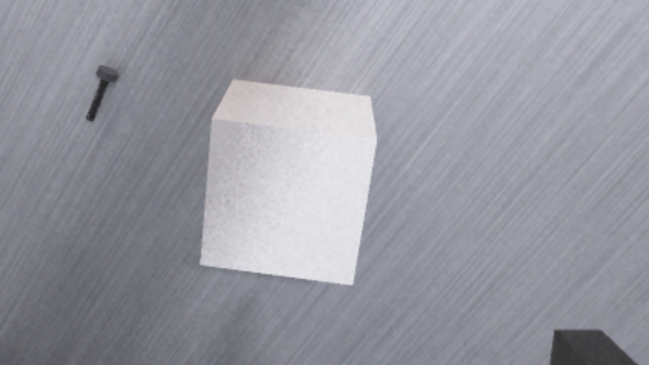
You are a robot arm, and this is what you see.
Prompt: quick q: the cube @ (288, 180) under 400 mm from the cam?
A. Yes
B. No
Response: A.

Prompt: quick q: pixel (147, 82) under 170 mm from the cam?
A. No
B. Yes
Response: A.

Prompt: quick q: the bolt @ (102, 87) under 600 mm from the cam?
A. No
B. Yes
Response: B.

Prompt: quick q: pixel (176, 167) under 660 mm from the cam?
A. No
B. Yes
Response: B.

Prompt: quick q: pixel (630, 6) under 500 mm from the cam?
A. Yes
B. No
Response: A.

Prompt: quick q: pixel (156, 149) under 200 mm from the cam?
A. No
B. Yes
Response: A.

